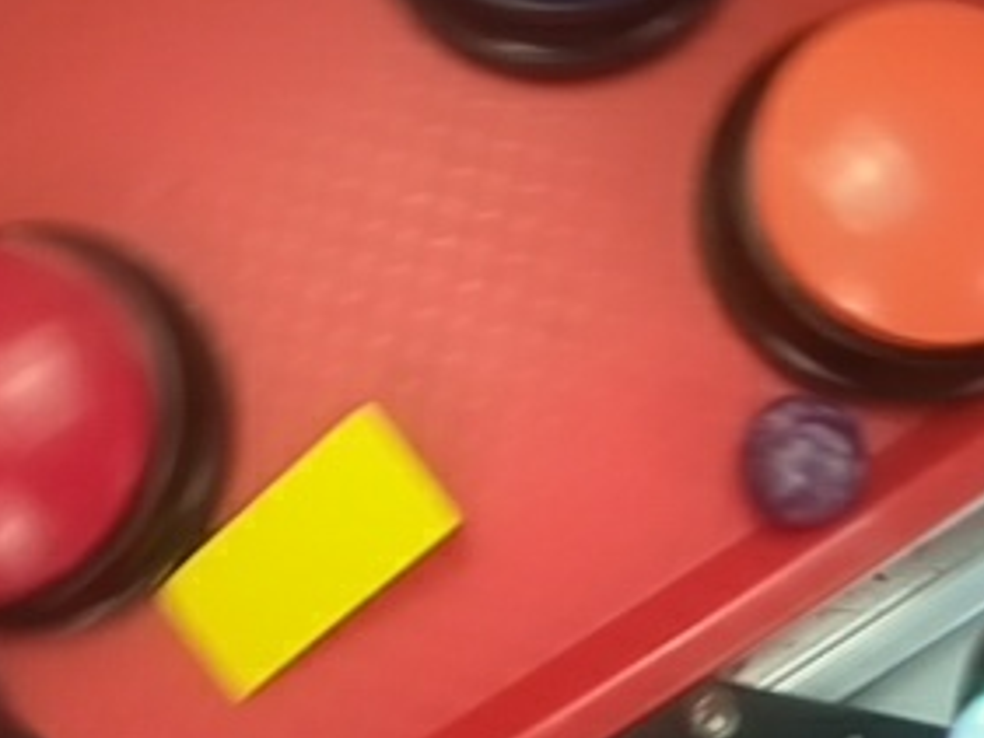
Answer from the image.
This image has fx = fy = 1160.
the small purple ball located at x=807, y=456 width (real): 2.4 cm
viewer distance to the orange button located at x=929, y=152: 22.4 cm
